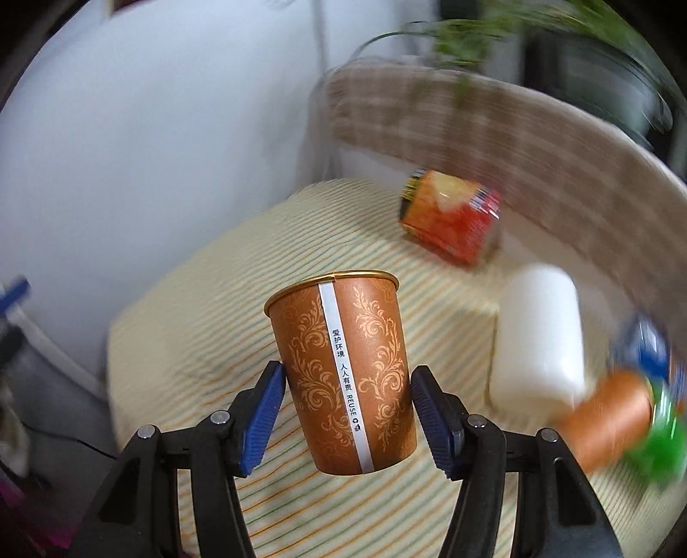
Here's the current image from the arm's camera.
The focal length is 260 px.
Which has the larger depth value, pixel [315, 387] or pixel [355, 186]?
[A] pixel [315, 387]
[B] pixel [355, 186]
[B]
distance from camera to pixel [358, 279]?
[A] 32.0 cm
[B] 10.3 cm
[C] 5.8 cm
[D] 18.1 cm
[B]
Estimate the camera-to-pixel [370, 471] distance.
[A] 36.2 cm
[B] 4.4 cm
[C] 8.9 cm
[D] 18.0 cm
[C]
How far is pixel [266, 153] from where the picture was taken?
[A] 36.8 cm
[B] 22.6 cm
[A]
